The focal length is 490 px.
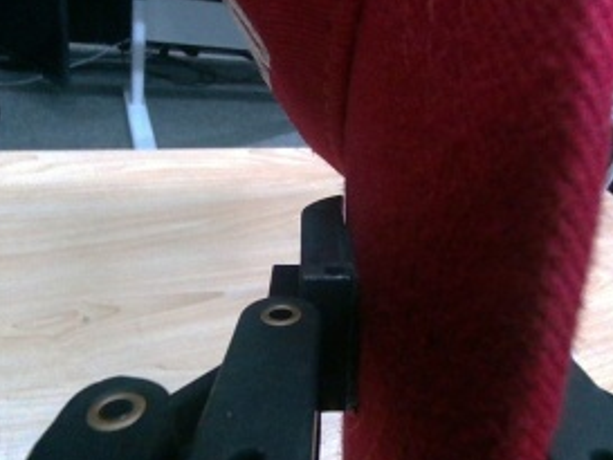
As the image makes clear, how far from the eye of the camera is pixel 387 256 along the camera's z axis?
7.2 centimetres

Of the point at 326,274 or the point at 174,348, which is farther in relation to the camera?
the point at 174,348

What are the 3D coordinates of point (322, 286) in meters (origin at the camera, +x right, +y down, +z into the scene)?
(0.003, 0.009, 0.083)

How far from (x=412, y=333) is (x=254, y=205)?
387 mm

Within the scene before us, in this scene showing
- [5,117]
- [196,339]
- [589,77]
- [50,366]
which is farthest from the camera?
[5,117]

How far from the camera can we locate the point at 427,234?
0.061 meters

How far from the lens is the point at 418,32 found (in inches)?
2.28

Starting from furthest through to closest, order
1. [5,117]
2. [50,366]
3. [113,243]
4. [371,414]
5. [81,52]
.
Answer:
[81,52] → [5,117] → [113,243] → [50,366] → [371,414]

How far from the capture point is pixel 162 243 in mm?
380

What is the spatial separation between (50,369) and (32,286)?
0.067 meters

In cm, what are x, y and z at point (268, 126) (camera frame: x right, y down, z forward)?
(-13.7, -37.6, 176.9)

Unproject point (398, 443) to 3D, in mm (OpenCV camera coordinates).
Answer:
(14, 32, 73)

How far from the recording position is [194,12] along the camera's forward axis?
152.1 centimetres

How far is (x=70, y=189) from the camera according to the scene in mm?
402

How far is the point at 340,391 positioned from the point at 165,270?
0.294 meters

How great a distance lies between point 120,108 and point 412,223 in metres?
1.725

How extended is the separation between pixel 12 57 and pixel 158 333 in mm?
1589

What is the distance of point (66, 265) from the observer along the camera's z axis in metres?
0.341

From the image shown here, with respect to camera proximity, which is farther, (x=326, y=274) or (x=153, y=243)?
(x=153, y=243)

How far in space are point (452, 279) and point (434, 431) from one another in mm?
22

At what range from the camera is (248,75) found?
2.069 metres

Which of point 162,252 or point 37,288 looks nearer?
point 37,288

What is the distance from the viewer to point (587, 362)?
0.390 meters
